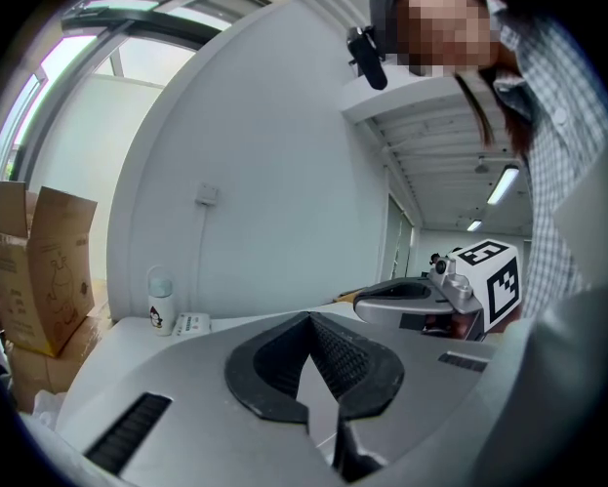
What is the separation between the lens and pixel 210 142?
0.501 meters

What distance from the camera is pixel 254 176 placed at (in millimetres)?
658

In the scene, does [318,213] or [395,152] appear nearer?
[318,213]

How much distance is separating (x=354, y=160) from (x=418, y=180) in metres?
1.826

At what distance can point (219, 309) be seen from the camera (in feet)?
1.949

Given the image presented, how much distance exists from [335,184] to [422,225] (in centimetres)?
469.9

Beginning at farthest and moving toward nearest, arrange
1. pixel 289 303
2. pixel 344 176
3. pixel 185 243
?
1. pixel 344 176
2. pixel 289 303
3. pixel 185 243

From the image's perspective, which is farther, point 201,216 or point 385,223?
point 385,223

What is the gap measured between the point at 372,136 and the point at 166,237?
6.264ft

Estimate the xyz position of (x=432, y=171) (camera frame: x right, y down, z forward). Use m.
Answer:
(2.013, -1.137, 1.734)

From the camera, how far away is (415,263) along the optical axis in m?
4.169

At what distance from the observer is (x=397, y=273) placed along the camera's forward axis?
3362 millimetres

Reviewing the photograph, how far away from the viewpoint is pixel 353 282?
4.546 feet

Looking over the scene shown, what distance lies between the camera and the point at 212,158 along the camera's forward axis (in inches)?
20.51

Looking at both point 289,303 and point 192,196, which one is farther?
point 289,303

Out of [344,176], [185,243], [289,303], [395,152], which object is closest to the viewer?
[185,243]

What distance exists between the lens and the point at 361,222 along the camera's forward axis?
1383mm

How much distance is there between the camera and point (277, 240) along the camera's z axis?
30.77 inches

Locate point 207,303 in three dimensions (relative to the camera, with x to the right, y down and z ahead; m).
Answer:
(-0.429, 0.264, 0.560)

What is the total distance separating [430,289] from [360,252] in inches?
53.23

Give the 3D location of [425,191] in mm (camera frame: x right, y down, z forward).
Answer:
(2456, -1050, 2386)

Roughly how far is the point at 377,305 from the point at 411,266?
5.246 metres

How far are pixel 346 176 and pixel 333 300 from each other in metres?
1.057
